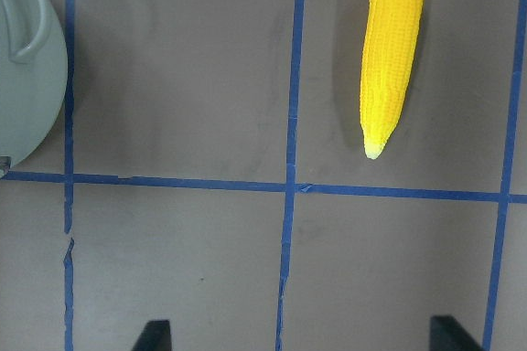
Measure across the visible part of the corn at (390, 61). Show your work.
True size ≈ 4.8 cm
Endpoints: (363, 58), (413, 64)
Apparent size = √((413 - 363)² + (64 - 58)²) = 50 px
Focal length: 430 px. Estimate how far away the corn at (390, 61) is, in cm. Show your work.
Distance = focal length · true size / apparent size = 430 · 4.8 / 50 = 41.3 cm
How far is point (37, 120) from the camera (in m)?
0.397
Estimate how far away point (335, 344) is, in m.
0.485
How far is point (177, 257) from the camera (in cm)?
47.5
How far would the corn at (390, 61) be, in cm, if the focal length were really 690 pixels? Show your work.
Distance = focal length · true size / apparent size = 690 · 4.8 / 50 = 66.2 cm
